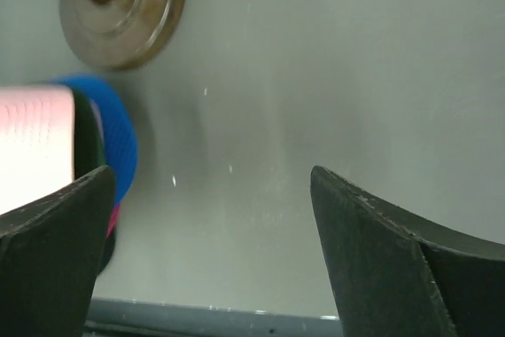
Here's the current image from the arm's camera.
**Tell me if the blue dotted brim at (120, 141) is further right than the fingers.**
No.

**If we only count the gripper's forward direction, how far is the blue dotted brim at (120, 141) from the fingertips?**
About 8.1 cm.

